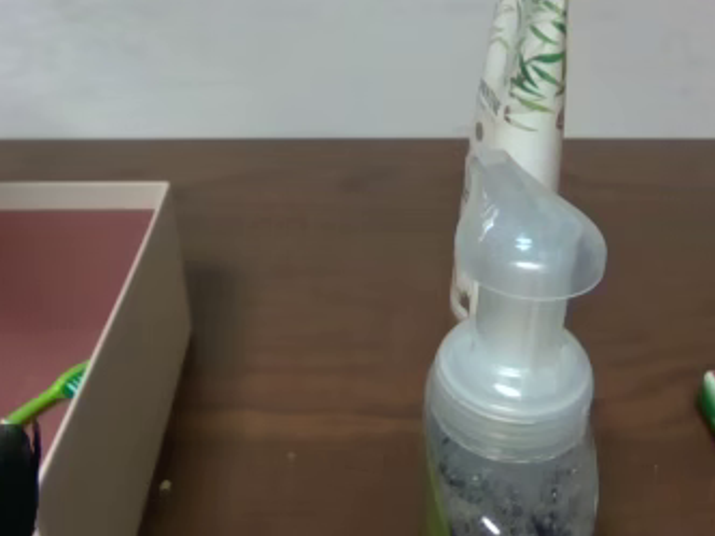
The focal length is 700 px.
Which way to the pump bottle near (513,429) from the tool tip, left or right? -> right
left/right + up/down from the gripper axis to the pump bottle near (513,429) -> 3.2 cm to the right, then 3.8 cm down
